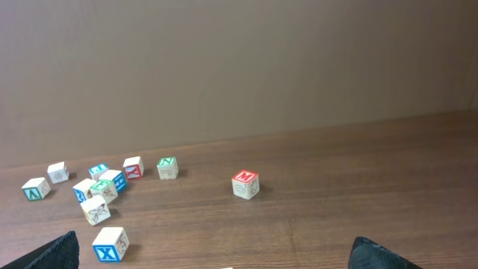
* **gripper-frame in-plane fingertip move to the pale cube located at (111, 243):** Left 4.9 in and down 6.9 in.
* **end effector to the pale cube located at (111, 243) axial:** 7.3 in.
